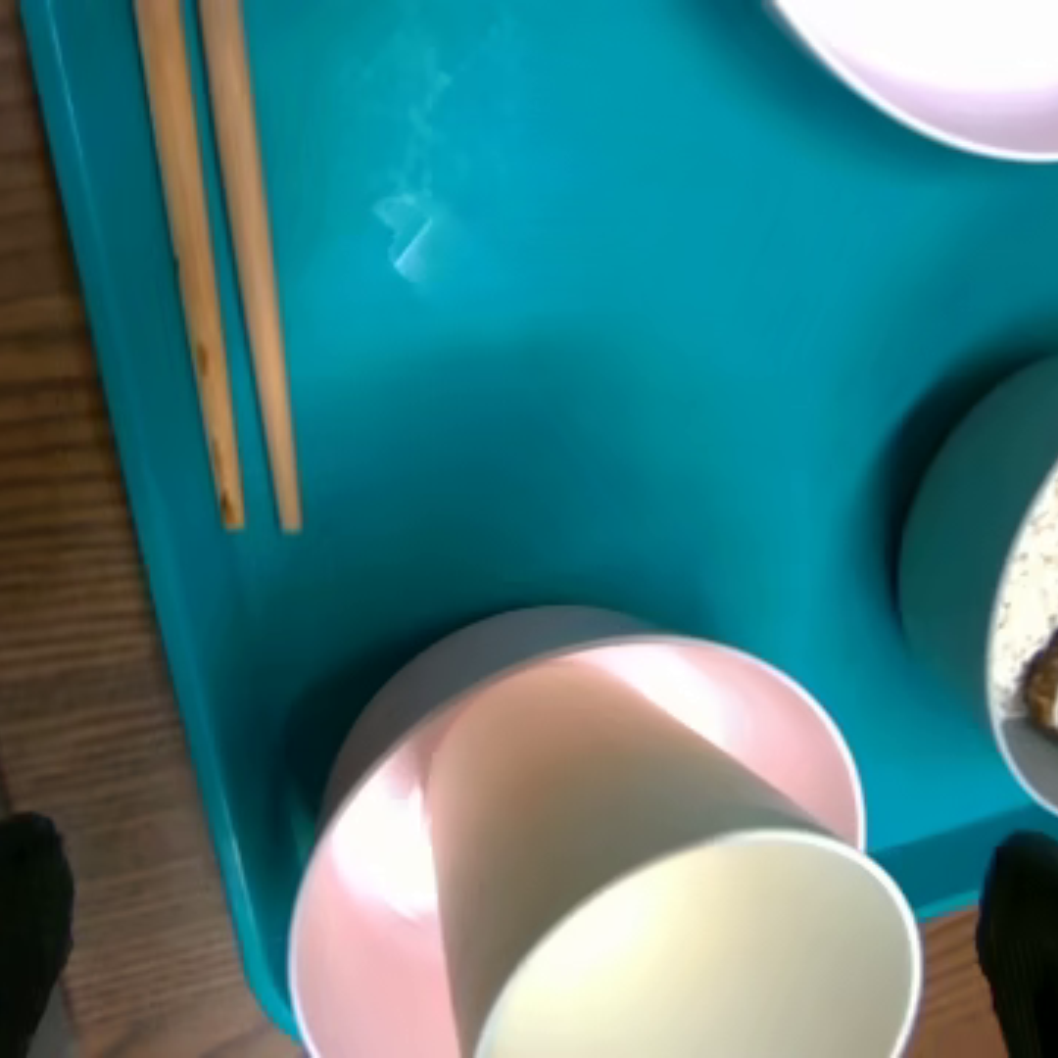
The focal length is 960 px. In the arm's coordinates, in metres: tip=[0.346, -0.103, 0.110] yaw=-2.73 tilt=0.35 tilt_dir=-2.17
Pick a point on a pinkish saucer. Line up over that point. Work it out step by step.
Pinkish saucer: at (371, 1003)
Going straight down, the gripper lands at: (365, 546)
Offset right in the picture ≈ -0.007 m
Offset up in the picture ≈ -0.085 m
Picture right, in the arm's axes = (cos(yaw), sin(yaw)) = (cos(-2.73), sin(-2.73)) = (-0.916, -0.400)
Picture up, in the arm's axes = (-sin(yaw), cos(yaw)) = (0.400, -0.916)
Move = offset right × picture right + offset up × picture up = -0.007 × (-0.916, -0.400) + (-0.085) × (0.400, -0.916) = (-0.028, 0.081) m
New position = tip + move = (0.346, -0.103) + (-0.028, 0.081) = (0.318, -0.022) m
Distance to move = √((-0.028)² + 0.081²) = 0.086 m
Lined up already (within 0.02 m)? 0.086 ≥ 0.02, so no
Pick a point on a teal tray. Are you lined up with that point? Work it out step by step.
Teal tray: at (665, 295)
Going straight down, the gripper lands at: (365, 546)
Offset right in the picture ≈ 0.065 m
Offset up in the picture ≈ 0.052 m
Picture right, in the arm's axes = (cos(yaw), sin(yaw)) = (cos(-2.73), sin(-2.73)) = (-0.916, -0.400)
Picture up, in the arm's axes = (-sin(yaw), cos(yaw)) = (0.400, -0.916)
Move = offset right × picture right + offset up × picture up = 0.065 × (-0.916, -0.400) + 0.052 × (0.400, -0.916) = (-0.039, -0.074) m
New position = tip + move = (0.346, -0.103) + (-0.039, -0.074) = (0.307, -0.177) m
Distance to move = √((-0.039)² + (-0.074)²) = 0.084 m
Lined up (within 0.02 m)? 0.084 ≥ 0.02, so no
